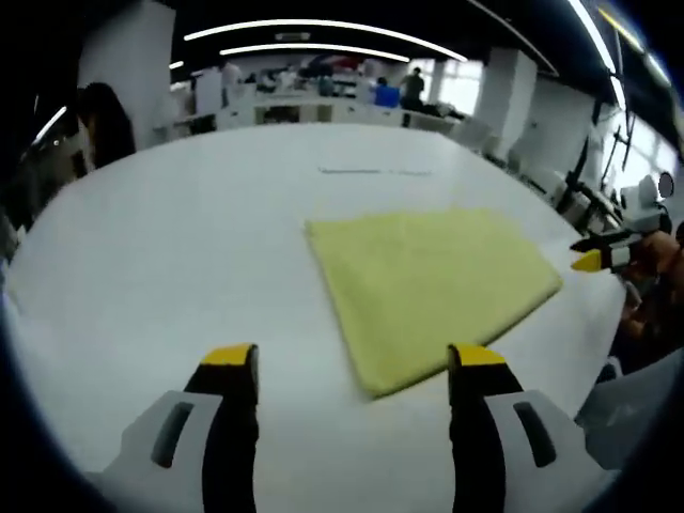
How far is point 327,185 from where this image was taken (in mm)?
404

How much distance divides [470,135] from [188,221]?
2.723 meters

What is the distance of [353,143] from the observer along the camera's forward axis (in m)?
0.651

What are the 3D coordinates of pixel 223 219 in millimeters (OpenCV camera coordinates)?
(-189, -46, 298)

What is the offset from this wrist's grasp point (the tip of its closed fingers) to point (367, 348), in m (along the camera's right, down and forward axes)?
(0.016, 0.032, 0.054)

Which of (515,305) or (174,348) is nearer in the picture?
(174,348)

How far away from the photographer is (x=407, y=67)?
473.5cm

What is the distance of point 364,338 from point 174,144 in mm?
1061

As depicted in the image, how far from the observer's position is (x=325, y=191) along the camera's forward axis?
0.384 meters

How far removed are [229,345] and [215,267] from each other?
0.336ft

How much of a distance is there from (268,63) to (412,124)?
4.411m

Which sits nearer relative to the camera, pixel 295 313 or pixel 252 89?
pixel 295 313

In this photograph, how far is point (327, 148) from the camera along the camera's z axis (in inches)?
23.33

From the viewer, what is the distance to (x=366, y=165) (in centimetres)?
50.8

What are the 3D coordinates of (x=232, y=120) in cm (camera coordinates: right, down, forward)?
(-111.1, -122.4, 166.2)

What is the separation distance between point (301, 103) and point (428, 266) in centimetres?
231.3

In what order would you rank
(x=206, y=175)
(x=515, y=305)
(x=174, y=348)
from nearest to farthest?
1. (x=174, y=348)
2. (x=515, y=305)
3. (x=206, y=175)

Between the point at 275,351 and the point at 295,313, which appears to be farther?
the point at 295,313

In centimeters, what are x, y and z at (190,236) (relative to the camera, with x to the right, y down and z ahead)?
(-22.6, -2.0, 26.2)

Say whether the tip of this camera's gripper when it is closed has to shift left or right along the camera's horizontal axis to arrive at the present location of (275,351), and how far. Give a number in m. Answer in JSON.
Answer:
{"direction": "left", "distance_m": 0.060}

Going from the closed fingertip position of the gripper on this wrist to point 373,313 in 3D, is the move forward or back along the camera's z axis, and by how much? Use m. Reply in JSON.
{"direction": "forward", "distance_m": 0.082}

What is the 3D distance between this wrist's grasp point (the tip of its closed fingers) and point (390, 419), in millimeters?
83

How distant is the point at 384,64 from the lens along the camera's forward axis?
15.233 feet

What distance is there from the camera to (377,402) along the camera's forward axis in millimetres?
144

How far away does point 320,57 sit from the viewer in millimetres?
4362

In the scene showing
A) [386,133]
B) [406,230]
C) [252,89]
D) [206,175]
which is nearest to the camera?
[406,230]

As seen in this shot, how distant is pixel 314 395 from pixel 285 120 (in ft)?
16.487
